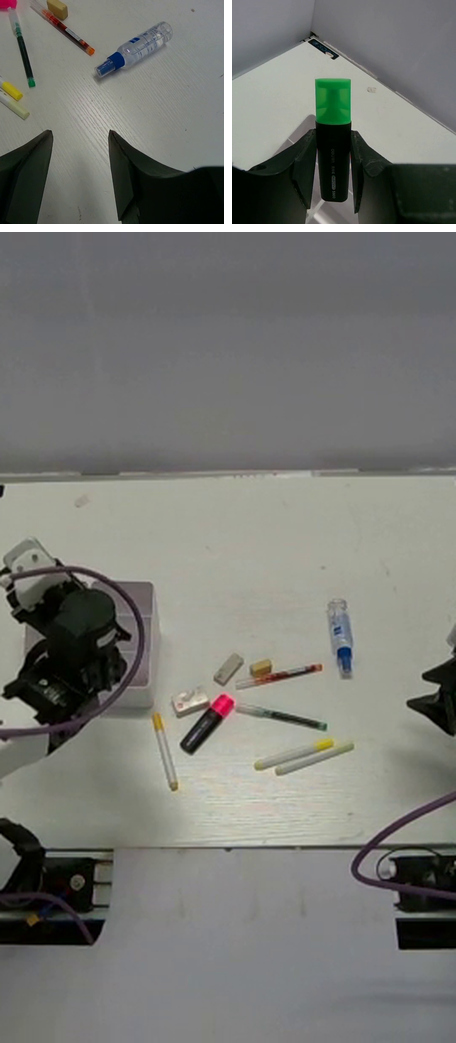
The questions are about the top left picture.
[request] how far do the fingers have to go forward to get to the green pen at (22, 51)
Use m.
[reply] 0.166 metres along the approach axis.
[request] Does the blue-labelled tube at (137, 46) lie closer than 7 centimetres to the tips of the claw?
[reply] no
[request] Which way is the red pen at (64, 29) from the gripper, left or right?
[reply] left
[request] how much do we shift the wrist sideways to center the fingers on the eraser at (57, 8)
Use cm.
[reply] Something like 4.3 centimetres to the left.
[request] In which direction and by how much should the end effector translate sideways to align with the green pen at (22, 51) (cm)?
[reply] For the green pen at (22, 51): 9.5 centimetres to the left.
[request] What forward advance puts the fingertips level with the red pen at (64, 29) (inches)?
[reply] Around 8.1 inches forward.
